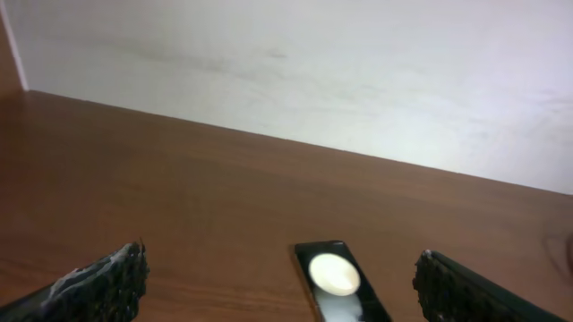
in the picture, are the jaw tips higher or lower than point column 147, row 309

higher

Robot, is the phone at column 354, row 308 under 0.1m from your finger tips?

no

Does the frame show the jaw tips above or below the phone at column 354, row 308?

above

